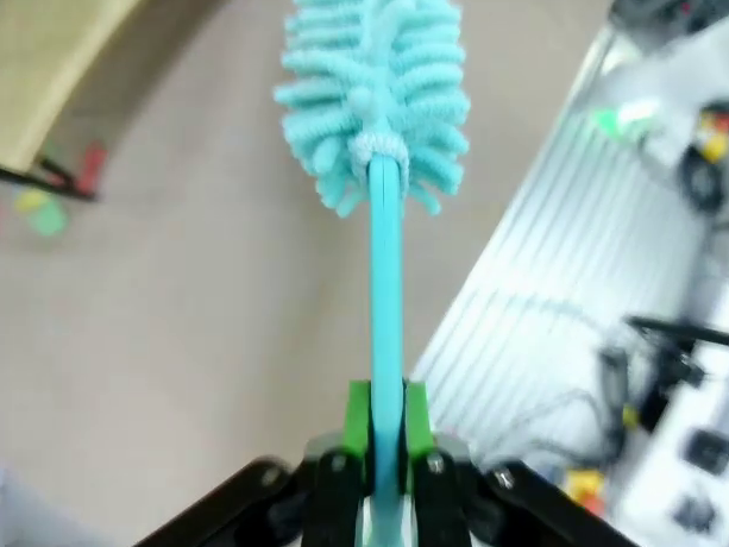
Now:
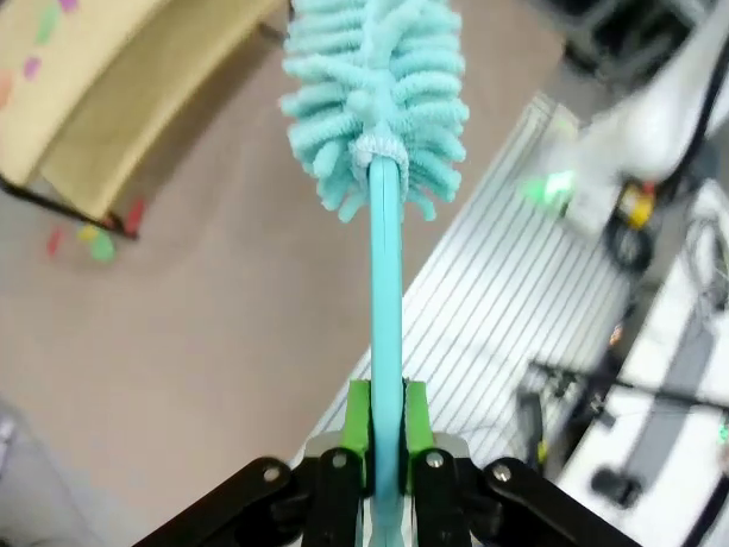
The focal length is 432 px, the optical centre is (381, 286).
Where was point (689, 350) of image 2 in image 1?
out of view
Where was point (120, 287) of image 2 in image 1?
[82, 269]
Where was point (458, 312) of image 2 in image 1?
[532, 264]
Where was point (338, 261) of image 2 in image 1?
hidden
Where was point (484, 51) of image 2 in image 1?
out of view
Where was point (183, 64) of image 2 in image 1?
out of view
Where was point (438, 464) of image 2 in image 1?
on the gripper
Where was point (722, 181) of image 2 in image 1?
out of view
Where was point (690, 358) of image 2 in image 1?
out of view
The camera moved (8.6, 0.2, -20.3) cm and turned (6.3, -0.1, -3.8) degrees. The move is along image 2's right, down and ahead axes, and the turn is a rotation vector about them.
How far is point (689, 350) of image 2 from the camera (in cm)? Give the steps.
Same point in image 1: out of view, so can't triangulate
Estimated depth ≈ 84.3 cm
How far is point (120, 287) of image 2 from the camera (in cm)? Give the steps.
Same point in image 1: (82, 269)
Lens distortion: too large to triangulate
Estimated depth ≈ 59.3 cm
